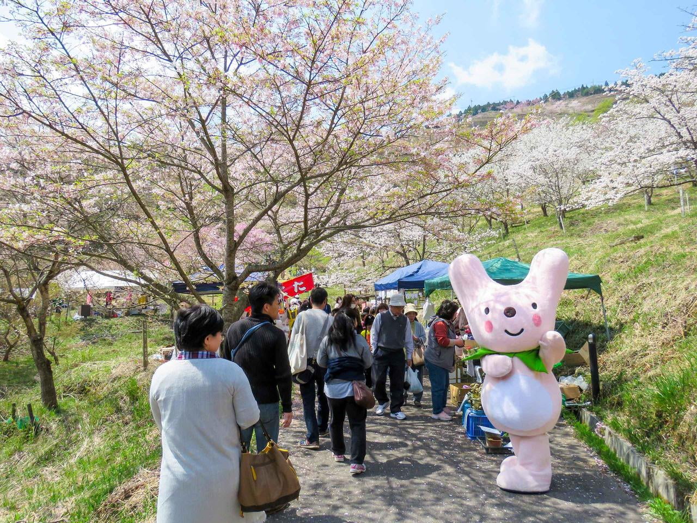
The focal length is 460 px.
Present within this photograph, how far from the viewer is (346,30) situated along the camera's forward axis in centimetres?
516

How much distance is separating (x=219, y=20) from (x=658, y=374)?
6.88 m

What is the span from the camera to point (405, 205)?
6.62 metres

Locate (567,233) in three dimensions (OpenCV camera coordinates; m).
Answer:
(11.50, -1.45, 24.02)

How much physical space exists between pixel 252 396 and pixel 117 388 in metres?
9.72

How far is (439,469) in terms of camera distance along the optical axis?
4.77m

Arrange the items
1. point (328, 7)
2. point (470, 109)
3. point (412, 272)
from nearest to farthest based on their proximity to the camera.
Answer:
point (328, 7)
point (470, 109)
point (412, 272)

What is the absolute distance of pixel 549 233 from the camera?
85.3 feet

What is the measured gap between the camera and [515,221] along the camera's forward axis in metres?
7.46

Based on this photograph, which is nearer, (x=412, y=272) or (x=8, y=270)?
(x=8, y=270)

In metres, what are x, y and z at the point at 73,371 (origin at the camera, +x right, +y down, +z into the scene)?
(-7.62, 3.04, 12.64)

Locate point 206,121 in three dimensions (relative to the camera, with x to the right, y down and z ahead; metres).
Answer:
(-2.04, -2.01, 6.55)

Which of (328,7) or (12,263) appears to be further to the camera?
(12,263)

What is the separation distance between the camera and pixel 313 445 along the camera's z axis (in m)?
5.35

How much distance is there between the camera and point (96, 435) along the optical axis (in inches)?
303

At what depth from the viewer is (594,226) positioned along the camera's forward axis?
23.6 meters

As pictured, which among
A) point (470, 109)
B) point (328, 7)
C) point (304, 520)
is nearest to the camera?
point (304, 520)

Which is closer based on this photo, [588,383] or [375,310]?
[588,383]

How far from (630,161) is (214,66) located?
42.2 feet

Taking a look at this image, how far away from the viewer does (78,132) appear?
234 inches

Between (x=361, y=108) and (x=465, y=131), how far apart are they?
1.76 metres

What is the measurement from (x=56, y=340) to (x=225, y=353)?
15207 mm

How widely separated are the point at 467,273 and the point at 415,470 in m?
2.12
